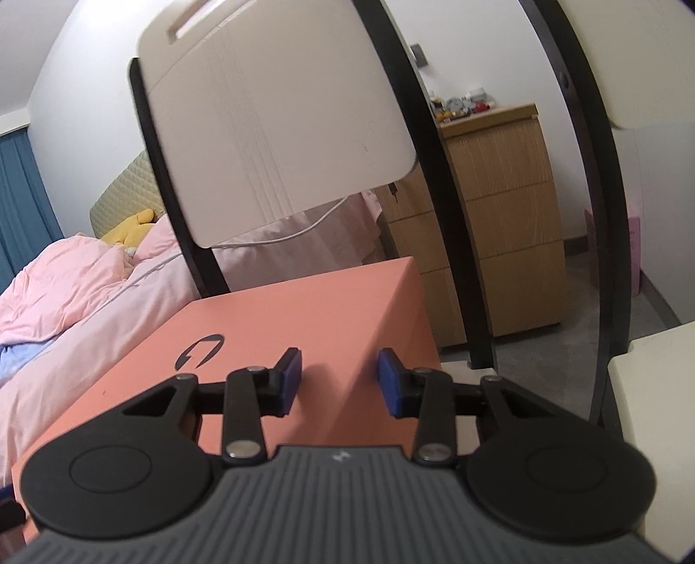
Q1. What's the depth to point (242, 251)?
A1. Approximately 51.0 cm

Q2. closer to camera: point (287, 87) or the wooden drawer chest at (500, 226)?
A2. Point (287, 87)

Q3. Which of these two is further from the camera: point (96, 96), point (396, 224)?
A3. Point (96, 96)

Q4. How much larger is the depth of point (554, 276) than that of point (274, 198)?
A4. Approximately 35.7 cm

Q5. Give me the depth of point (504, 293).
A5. Approximately 72.7 cm

